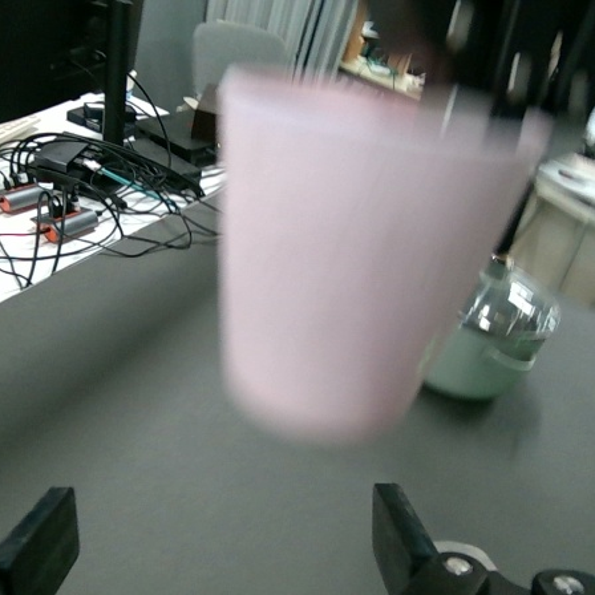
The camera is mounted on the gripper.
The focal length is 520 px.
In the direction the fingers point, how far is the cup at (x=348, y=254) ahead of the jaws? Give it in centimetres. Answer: 0.6 cm
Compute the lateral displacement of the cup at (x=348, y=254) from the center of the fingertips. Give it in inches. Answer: Right by 1.5 in
